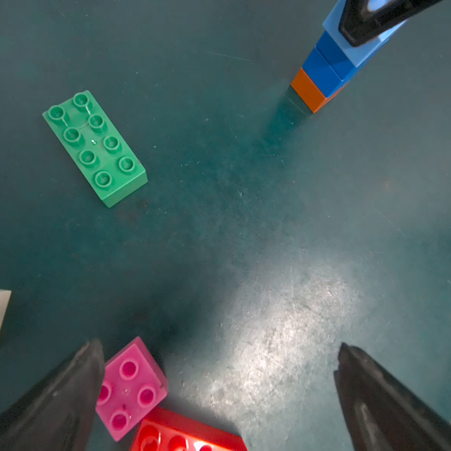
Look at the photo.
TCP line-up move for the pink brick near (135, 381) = left by 4.5 centimetres, down by 4.3 centimetres
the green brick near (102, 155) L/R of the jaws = left
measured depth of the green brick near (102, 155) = 15.5 centimetres
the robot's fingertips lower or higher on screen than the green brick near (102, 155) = lower
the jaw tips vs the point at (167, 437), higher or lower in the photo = higher
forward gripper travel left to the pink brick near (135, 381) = 2.0 centimetres
